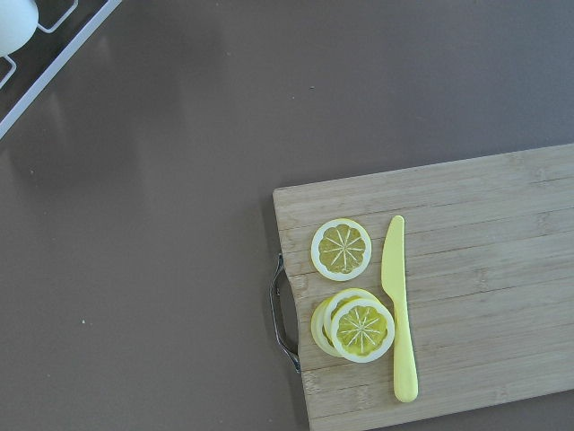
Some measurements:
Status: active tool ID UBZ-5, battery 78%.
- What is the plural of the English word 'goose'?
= Geese
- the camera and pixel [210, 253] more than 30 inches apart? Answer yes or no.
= no
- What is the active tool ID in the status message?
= UBZ-5
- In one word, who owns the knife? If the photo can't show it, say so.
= Unknown
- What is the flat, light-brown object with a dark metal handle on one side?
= It is a wooden cutting board.
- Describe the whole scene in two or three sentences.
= A wooden cutting board with a metal handle lies on a plain grey-brown surface. On it are some round lemon slices and a yellow knife. Part of a rack holding something white shows in the top left corner.
